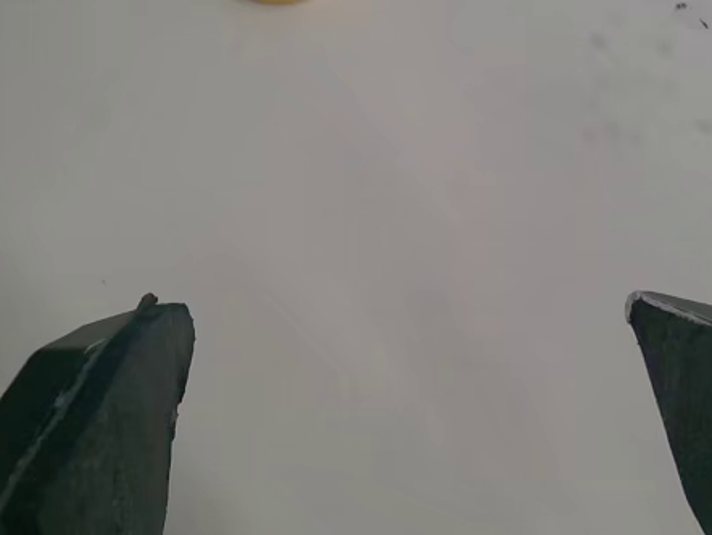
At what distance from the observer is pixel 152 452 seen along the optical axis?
0.080 meters

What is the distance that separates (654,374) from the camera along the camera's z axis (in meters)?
0.093

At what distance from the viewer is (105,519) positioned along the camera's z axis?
6.6cm

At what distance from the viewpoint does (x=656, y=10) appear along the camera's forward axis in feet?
0.765

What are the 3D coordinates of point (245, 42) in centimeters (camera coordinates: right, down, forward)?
(-3.8, -7.6, 21.3)

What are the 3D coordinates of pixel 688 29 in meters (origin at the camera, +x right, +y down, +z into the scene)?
(0.125, -0.089, 0.231)

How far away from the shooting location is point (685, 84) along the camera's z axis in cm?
22.1

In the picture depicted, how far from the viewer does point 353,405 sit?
15.3cm

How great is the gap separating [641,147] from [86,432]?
0.199m

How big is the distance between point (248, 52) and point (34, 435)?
0.574 feet

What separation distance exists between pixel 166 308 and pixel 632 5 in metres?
0.219

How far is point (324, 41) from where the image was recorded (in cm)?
21.5

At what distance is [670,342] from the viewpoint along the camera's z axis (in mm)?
88

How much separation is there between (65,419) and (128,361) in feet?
0.040

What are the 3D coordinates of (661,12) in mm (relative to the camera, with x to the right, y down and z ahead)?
(116, -97, 233)

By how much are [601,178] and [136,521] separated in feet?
0.575

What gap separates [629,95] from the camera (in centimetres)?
21.7

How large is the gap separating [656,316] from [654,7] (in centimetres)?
19.0
